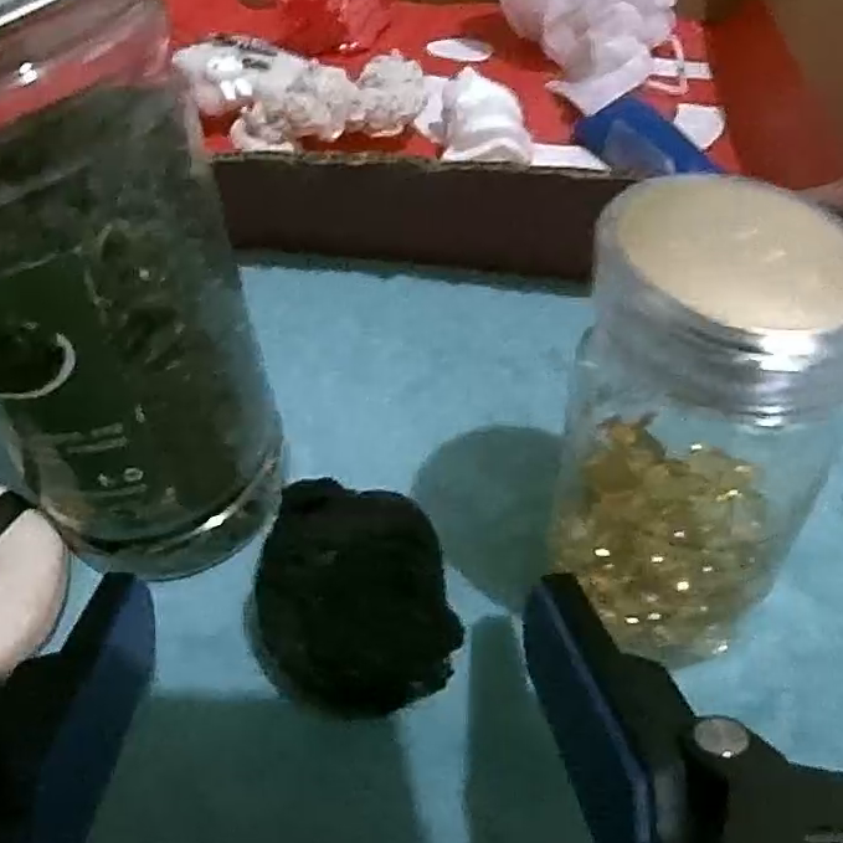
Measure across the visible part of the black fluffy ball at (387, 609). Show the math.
Real size ~ 3.7 cm
Opposite edges: (253, 575), (463, 629)
Size in the image = sqrt((463 - 253)**2 + (629 - 575)**2) = 217 px
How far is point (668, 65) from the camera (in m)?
0.31
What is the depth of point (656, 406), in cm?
8.9
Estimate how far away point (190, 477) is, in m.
0.14
